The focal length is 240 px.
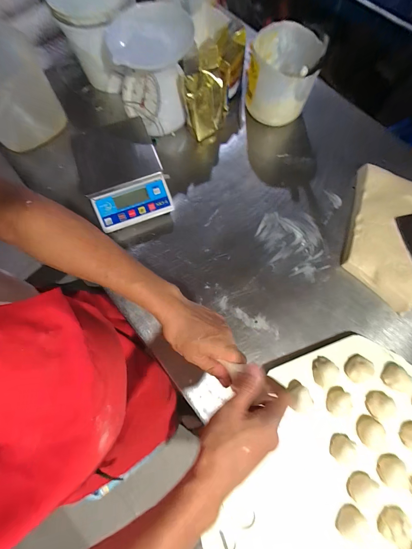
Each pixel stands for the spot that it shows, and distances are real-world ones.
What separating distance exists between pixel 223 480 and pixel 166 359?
0.277 meters

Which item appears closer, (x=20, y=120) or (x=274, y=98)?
(x=274, y=98)

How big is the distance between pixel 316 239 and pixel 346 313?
0.185 m

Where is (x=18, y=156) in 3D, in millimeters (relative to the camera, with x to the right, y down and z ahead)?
(-507, -320, 660)

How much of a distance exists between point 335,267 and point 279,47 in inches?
22.55

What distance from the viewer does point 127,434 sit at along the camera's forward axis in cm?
50.8

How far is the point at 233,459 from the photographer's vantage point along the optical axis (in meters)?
0.267

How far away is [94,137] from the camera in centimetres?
57.4

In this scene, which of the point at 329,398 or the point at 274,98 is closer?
the point at 329,398

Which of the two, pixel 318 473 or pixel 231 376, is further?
pixel 318 473

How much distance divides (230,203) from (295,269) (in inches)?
9.16

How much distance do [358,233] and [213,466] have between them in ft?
1.789

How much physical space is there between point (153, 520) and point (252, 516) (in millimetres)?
309

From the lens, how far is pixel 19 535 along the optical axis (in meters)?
0.182

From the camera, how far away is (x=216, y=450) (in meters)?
0.266

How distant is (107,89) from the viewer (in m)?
0.711

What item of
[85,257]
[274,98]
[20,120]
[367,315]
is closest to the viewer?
[85,257]

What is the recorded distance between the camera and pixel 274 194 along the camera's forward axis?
63.0 centimetres

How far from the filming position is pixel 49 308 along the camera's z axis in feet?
0.923

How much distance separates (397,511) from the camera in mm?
424

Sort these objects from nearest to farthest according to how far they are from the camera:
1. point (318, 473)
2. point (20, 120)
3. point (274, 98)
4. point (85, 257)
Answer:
1. point (85, 257)
2. point (318, 473)
3. point (274, 98)
4. point (20, 120)

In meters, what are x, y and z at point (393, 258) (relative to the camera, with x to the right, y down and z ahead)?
(0.415, -0.036, 0.542)

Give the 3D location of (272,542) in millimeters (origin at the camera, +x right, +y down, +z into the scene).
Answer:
(117, 471, 430)
